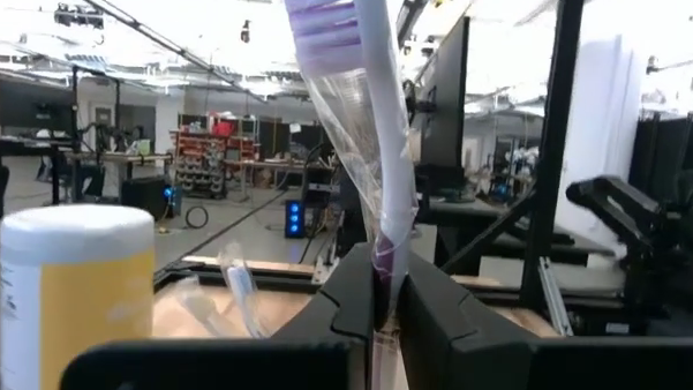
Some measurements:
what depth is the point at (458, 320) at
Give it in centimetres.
6.4 cm
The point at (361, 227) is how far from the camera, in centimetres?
73.3 cm
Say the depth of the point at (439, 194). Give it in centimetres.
106.3 cm
